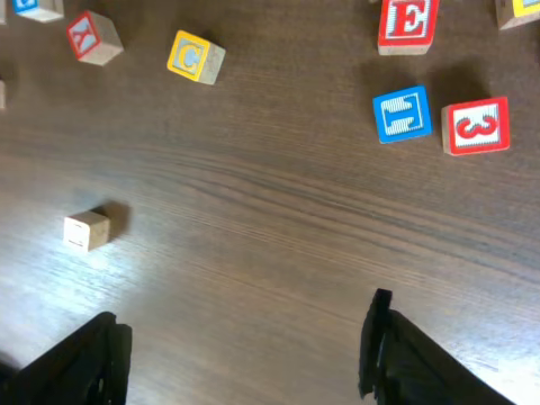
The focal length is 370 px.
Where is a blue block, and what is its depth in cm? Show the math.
Location: (402, 111)
Edges: (398, 91), (407, 138)
Apparent span = sqrt((407 - 398)^2 + (138 - 91)^2) = 48 px
True span: about 3.0 cm
Distance from the camera = focal length * true span / apparent span = 370 * 3.0 / 48 = 23.1 cm
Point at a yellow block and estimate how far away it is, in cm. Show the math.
Location: (189, 51)
Edges: (181, 74), (196, 36)
Apparent span = sqrt((196 - 181)^2 + (74 - 36)^2) = 41 px
True span: about 2.9 cm
Distance from the camera = focal length * true span / apparent span = 370 * 2.9 / 41 = 26.2 cm
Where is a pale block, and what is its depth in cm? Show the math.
Location: (87, 225)
Edges: (64, 231), (108, 231)
Apparent span = 108 - 64 = 44 px
True span: about 4.2 cm
Distance from the camera = focal length * true span / apparent span = 370 * 4.2 / 44 = 35.3 cm
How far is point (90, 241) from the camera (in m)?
0.359
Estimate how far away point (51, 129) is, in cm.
38.6
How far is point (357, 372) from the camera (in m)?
0.304
